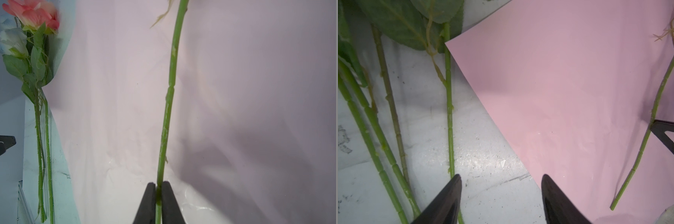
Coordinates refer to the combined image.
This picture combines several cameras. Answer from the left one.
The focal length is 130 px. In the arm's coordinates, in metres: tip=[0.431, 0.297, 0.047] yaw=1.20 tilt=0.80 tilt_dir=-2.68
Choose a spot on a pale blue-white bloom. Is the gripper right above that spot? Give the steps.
Pale blue-white bloom: at (12, 39)
Where the gripper would land: (170, 177)
Offset right in the picture ≈ -0.385 m
Offset up in the picture ≈ 0.218 m
Picture right, in the arm's axes = (cos(yaw), sin(yaw)) = (cos(1.20), sin(1.20)) = (0.362, 0.932)
Picture up, in the arm's axes = (-sin(yaw), cos(yaw)) = (-0.932, 0.362)
Move = offset right × picture right + offset up × picture up = -0.385 × (0.362, 0.932) + 0.218 × (-0.932, 0.362) = (-0.343, -0.280) m
Goal = tip + move = (0.431, 0.297) + (-0.343, -0.280) = (0.088, 0.017) m
Length of the move = √((-0.343)² + (-0.280)²) = 0.443 m
Lined up (within 0.02 m)? 0.443 ≥ 0.02, so no
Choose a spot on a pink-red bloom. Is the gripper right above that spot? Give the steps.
Pink-red bloom: at (32, 14)
Where the gripper would land: (170, 177)
Offset right in the picture ≈ -0.257 m
Offset up in the picture ≈ 0.223 m
Picture right, in the arm's axes = (cos(yaw), sin(yaw)) = (cos(1.20), sin(1.20)) = (0.362, 0.932)
Picture up, in the arm's axes = (-sin(yaw), cos(yaw)) = (-0.932, 0.362)
Move = offset right × picture right + offset up × picture up = -0.257 × (0.362, 0.932) + 0.223 × (-0.932, 0.362) = (-0.301, -0.159) m
Goal = tip + move = (0.431, 0.297) + (-0.301, -0.159) = (0.130, 0.138) m
Length of the move = √((-0.301)² + (-0.159)²) = 0.340 m
Lined up (within 0.02 m)? 0.340 ≥ 0.02, so no
